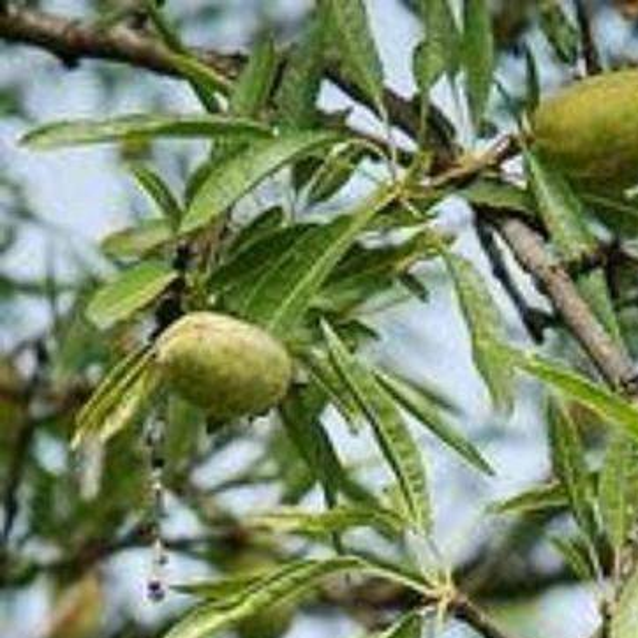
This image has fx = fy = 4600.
> Okay, and how long is the green leaf at (143, 129)?
5.2 centimeters or so.
